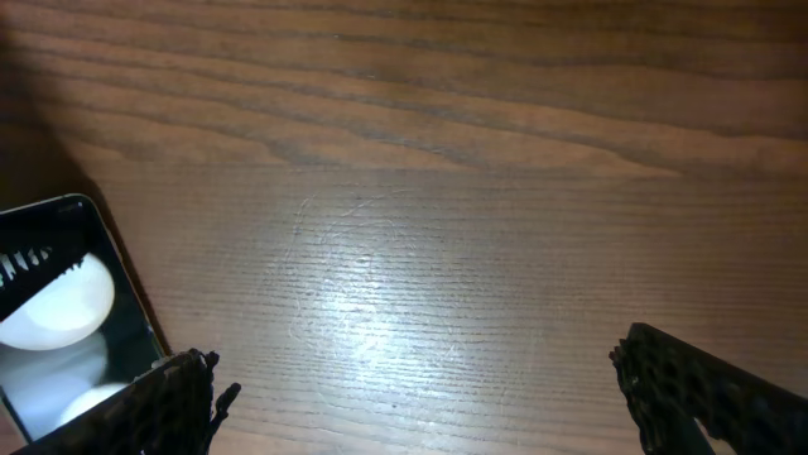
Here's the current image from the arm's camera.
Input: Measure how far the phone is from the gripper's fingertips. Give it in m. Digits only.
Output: 0.230
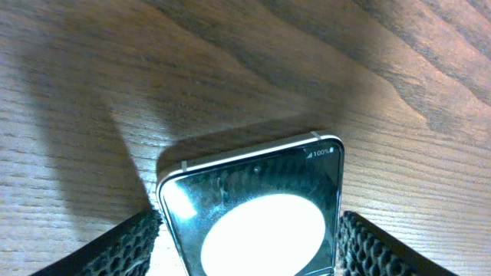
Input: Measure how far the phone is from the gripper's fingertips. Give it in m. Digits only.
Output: 0.011
